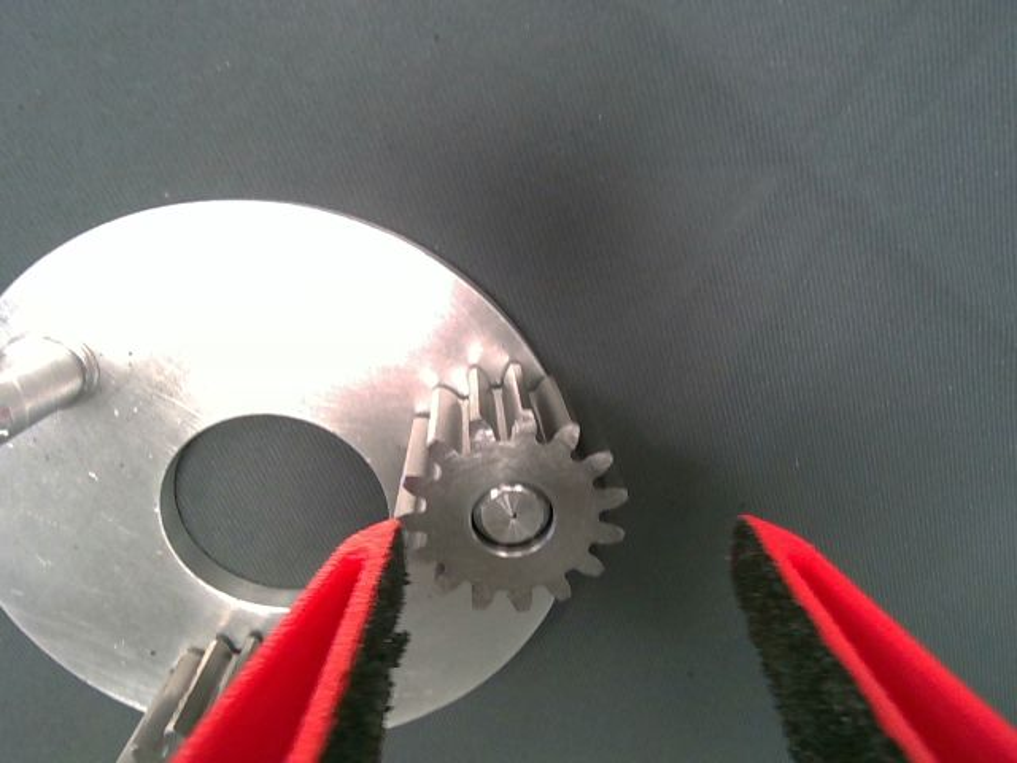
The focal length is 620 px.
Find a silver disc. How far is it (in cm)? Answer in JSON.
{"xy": [216, 310], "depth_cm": 12.1}
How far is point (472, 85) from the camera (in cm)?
11.6
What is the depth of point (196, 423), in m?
0.13
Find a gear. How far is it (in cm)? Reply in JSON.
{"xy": [502, 507], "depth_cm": 10.8}
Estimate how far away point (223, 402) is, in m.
0.13
